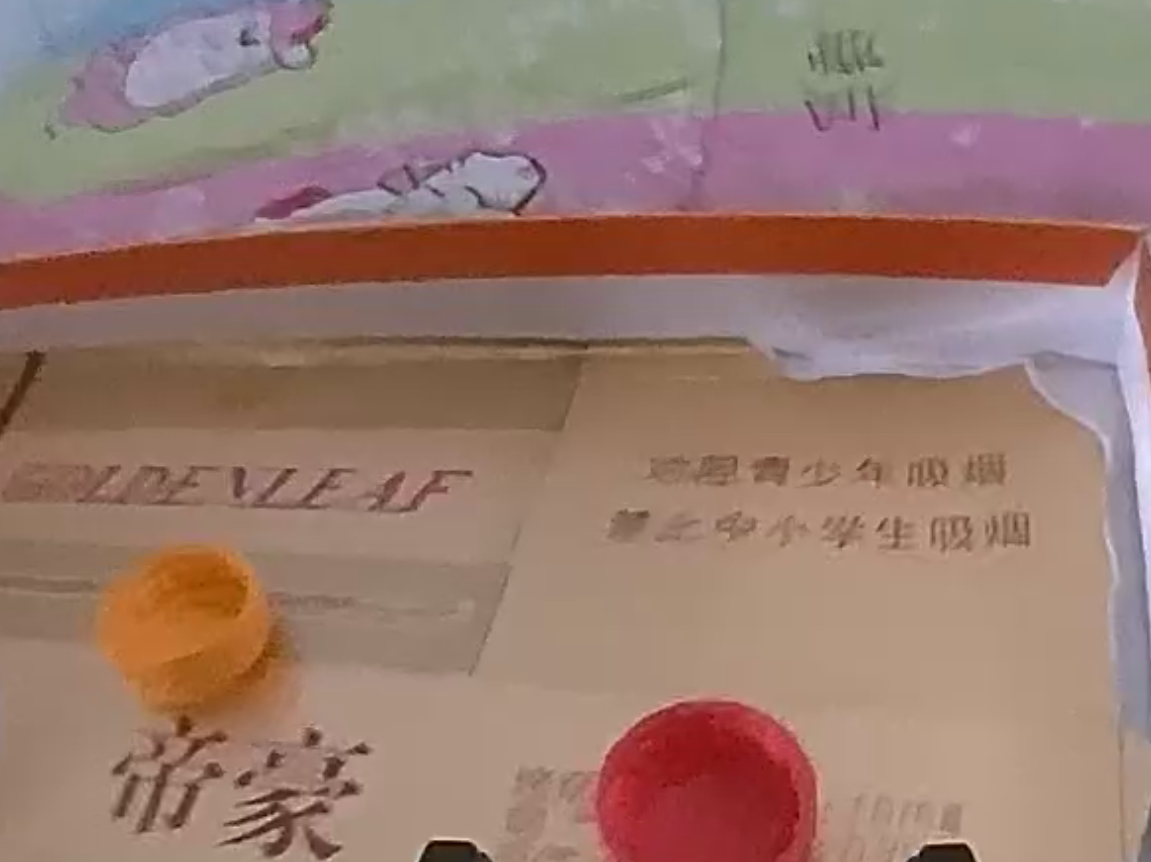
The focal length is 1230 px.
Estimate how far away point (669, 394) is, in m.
0.239
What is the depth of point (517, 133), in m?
0.323
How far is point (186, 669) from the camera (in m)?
0.195
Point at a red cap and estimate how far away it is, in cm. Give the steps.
Position in the image: (703, 789)
Edge pixels: (596, 815), (815, 815)
Apparent span = 815 - 596 = 219 px
True span ≈ 3.0 cm
Depth = focal length · true span / apparent span = 1230 · 3.0 / 219 = 16.8 cm
